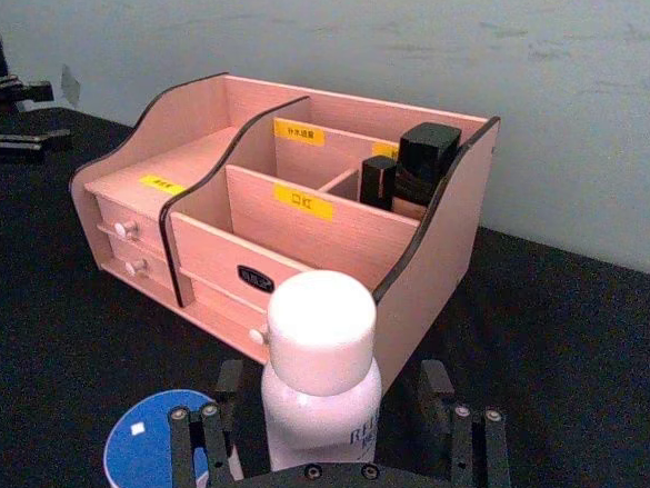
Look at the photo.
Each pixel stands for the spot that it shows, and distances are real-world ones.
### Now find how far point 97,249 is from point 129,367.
roughly 13 centimetres

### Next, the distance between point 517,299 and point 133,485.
roughly 30 centimetres

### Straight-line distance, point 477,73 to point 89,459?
roughly 42 centimetres

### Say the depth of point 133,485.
roughly 18 centimetres

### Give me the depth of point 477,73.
roughly 40 centimetres

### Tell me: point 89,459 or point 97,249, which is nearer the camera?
point 89,459

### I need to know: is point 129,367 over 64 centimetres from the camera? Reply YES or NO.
NO

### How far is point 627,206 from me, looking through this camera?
roughly 39 centimetres

